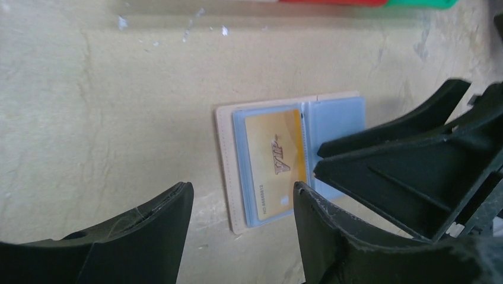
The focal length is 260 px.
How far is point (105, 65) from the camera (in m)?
0.159
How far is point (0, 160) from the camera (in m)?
0.138
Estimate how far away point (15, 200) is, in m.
0.142
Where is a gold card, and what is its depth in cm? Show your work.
Position in the image: (273, 128)
Edge pixels: (272, 114), (284, 211)
Apparent size = √((284 - 272)² + (211 - 114)²) = 98 px
Physical size ≈ 8.5 cm
Distance = focal length · physical size / apparent size = 260 · 8.5 / 98 = 22.6 cm
